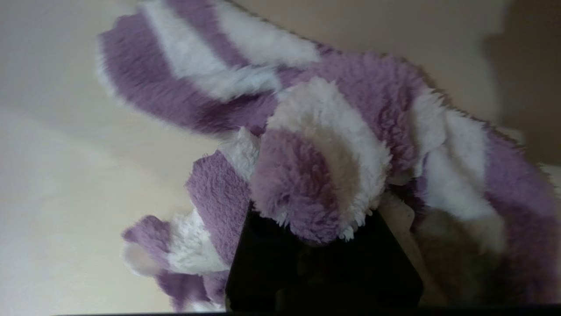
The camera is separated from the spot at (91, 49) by 132 mm.
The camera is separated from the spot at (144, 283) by 156 mm.
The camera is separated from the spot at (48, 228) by 146 mm.
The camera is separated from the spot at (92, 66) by 134 mm.
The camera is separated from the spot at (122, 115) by 140 mm.
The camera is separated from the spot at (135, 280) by 155 mm.
